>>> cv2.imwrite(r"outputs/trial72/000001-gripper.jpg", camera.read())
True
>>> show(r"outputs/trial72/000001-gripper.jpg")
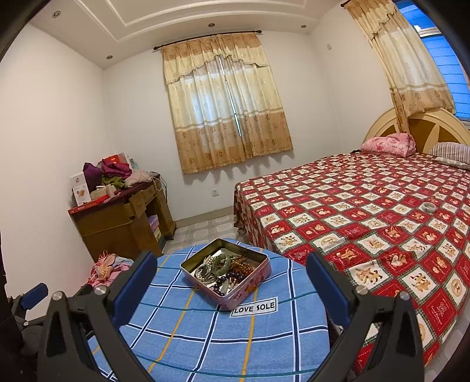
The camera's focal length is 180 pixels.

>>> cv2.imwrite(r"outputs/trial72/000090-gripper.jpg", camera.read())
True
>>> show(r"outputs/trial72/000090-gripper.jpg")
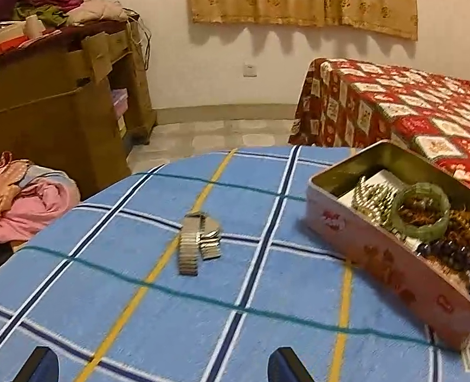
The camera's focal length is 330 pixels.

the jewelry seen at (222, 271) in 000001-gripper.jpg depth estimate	1.3 ft.
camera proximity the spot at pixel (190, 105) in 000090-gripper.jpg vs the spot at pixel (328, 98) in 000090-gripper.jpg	The spot at pixel (328, 98) in 000090-gripper.jpg.
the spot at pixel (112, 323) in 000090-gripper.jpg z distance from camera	0.7 ft.
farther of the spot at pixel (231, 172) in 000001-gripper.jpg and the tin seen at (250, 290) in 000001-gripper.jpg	The spot at pixel (231, 172) in 000001-gripper.jpg.
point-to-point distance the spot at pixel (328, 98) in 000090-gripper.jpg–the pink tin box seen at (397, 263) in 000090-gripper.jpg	3.3 ft.
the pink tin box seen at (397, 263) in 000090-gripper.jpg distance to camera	0.8 ft.
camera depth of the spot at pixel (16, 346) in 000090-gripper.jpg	0.6 ft.
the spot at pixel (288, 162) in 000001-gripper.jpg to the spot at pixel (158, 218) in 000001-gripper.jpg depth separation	1.2 ft.
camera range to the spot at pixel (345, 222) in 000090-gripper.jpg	0.9 ft.
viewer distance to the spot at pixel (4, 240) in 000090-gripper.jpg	2.8 ft.
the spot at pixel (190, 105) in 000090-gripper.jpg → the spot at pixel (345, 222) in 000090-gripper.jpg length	6.8 ft.
